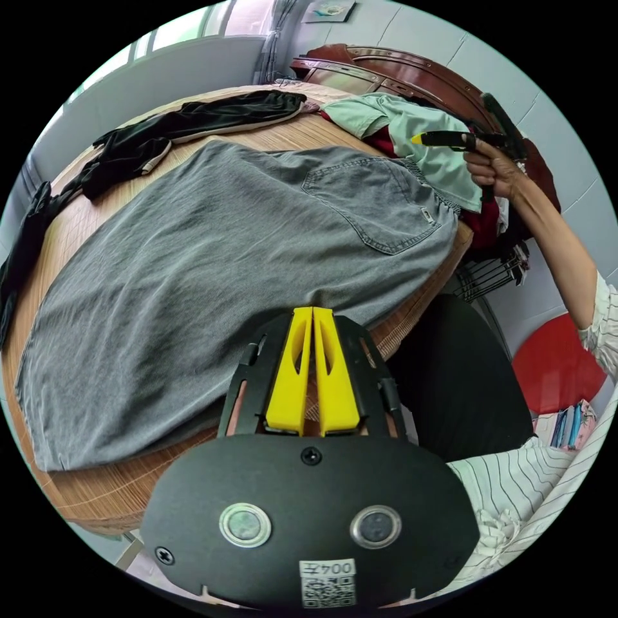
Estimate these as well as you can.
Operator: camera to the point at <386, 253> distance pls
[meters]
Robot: 0.215 m
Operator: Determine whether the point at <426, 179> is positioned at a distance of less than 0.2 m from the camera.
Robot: No
